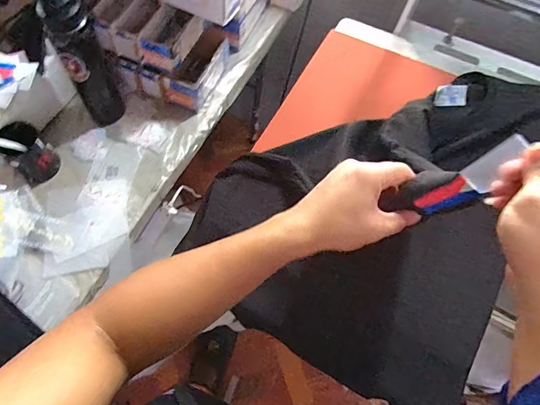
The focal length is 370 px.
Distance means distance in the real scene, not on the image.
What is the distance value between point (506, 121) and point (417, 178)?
426 mm

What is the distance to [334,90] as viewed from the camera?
0.705 m

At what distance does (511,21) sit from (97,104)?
93.1 cm

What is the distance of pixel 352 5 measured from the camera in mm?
1048

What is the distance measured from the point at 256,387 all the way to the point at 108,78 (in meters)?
1.130

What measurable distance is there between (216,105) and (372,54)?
33.3cm

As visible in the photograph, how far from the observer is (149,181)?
0.731 m

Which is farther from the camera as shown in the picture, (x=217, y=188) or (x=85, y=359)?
(x=217, y=188)

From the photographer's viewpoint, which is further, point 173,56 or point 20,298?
point 173,56

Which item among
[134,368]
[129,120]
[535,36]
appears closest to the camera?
[134,368]

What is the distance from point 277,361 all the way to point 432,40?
3.629 feet

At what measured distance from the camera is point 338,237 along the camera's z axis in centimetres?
36.0

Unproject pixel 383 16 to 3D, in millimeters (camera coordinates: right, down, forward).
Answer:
(293, -495, 1058)

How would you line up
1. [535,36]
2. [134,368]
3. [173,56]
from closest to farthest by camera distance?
[134,368] → [173,56] → [535,36]

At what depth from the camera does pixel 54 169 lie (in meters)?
0.731

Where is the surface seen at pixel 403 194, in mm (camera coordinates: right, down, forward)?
(126, -7, 378)

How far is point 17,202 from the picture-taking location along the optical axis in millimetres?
669

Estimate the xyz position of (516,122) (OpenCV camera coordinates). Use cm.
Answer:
(41.1, -13.2, 69.7)

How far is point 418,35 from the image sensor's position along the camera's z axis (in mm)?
964

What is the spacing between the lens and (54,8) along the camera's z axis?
1.799 ft

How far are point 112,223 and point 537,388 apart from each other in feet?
2.128

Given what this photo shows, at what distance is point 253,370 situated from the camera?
1312 millimetres
